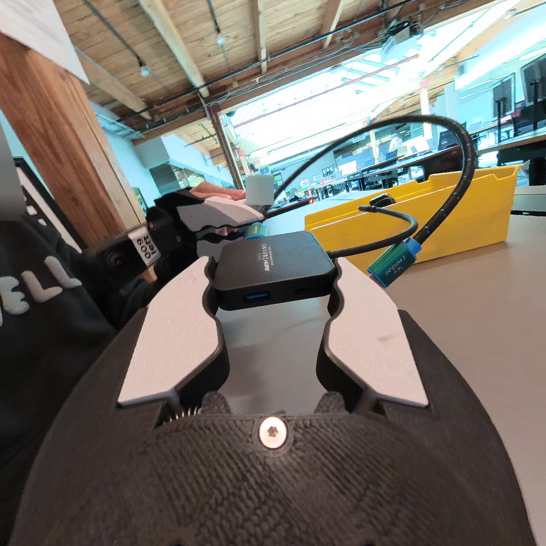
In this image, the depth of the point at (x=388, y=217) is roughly 33 cm.
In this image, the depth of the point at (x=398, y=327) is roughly 8 cm.
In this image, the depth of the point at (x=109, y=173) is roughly 79 cm.
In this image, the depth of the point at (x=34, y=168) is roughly 235 cm.
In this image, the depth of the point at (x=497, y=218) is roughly 32 cm.
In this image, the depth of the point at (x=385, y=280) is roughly 14 cm.
